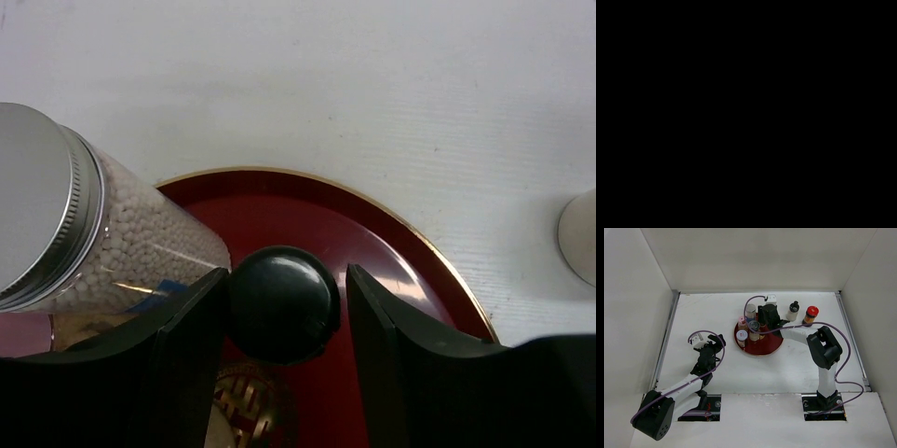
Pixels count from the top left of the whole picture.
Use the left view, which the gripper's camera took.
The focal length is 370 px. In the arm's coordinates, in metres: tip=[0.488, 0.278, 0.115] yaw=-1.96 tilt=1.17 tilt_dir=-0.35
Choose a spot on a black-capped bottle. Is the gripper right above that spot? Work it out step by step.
Black-capped bottle: pixel (284, 309)
Where the gripper would land: (287, 274)
Gap right in the image ≈ 0.002 m
Gap up in the image ≈ -0.015 m
Image right, in the arm's axes = (cos(yaw), sin(yaw)) = (cos(-1.96), sin(-1.96)) = (-0.379, -0.925)
Image up, in the arm's axes = (-sin(yaw), cos(yaw)) = (0.925, -0.379)
Move = gap right × image right + gap up × image up = 0.002 × (-0.379, -0.925) + (-0.015) × (0.925, -0.379) = (-0.015, 0.004) m
Goal = tip + move = (0.488, 0.278) + (-0.015, 0.004) = (0.473, 0.282) m
Distance to move = √((-0.015)² + 0.004²) = 0.016 m
Lined up (within 0.02 m)? 0.016 < 0.02, so yes
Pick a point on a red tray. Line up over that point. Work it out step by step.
Red tray: pixel (419, 253)
Where the gripper would land: (287, 274)
Gap right in the image ≈ 0.069 m
Gap up in the image ≈ 0.022 m
Image right, in the arm's axes = (cos(yaw), sin(yaw)) = (cos(-1.96), sin(-1.96)) = (-0.379, -0.925)
Image up, in the arm's axes = (-sin(yaw), cos(yaw)) = (0.925, -0.379)
Move = gap right × image right + gap up × image up = 0.069 × (-0.379, -0.925) + 0.022 × (0.925, -0.379) = (-0.006, -0.072) m
Goal = tip + move = (0.488, 0.278) + (-0.006, -0.072) = (0.482, 0.206) m
Distance to move = √((-0.006)² + (-0.072)²) = 0.072 m
Already lined up (within 0.02 m)? 0.072 ≥ 0.02, so no
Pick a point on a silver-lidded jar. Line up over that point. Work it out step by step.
Silver-lidded jar: pixel (94, 225)
Where the gripper would land: (287, 274)
Gap right in the image ≈ -0.047 m
Gap up in the image ≈ 0.007 m
Image right, in the arm's axes = (cos(yaw), sin(yaw)) = (cos(-1.96), sin(-1.96)) = (-0.379, -0.925)
Image up, in the arm's axes = (-sin(yaw), cos(yaw)) = (0.925, -0.379)
Move = gap right × image right + gap up × image up = -0.047 × (-0.379, -0.925) + 0.007 × (0.925, -0.379) = (0.024, 0.041) m
Goal = tip + move = (0.488, 0.278) + (0.024, 0.041) = (0.512, 0.319) m
Distance to move = √(0.024² + 0.041²) = 0.048 m
Already lined up (within 0.02 m)? 0.048 ≥ 0.02, so no
